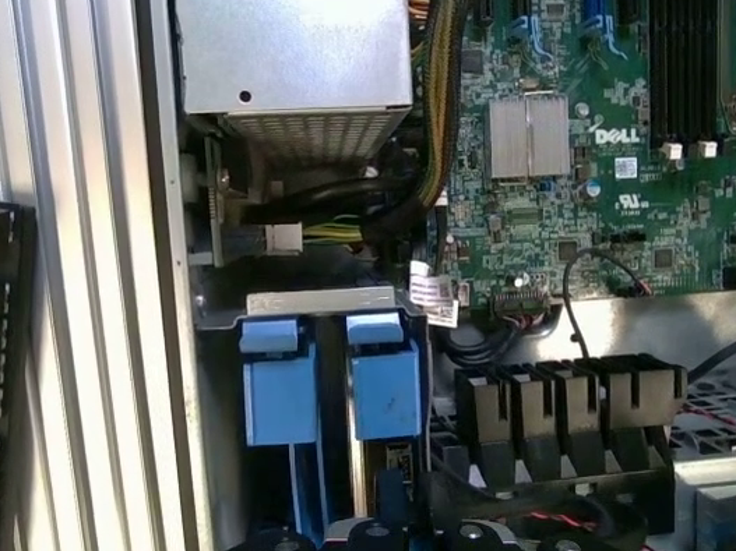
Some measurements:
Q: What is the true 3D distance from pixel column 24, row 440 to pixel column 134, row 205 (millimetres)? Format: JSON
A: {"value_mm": 150}
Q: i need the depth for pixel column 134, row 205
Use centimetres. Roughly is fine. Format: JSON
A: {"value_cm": 31}
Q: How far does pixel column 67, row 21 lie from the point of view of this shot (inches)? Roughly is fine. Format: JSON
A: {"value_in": 12}
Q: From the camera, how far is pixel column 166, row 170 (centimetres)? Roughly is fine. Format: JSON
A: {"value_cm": 14}
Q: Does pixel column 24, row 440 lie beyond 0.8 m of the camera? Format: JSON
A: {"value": false}
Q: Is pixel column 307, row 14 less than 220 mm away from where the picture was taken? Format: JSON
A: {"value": true}
